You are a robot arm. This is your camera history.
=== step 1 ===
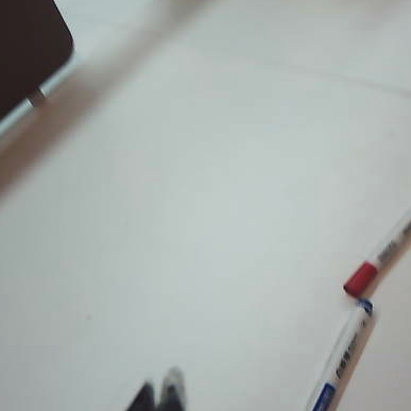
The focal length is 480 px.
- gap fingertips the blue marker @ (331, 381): 32.3 centimetres
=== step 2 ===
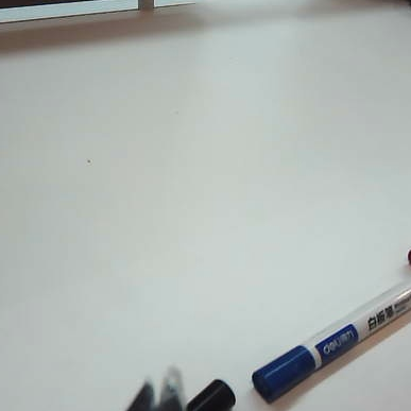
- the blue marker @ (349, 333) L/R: right
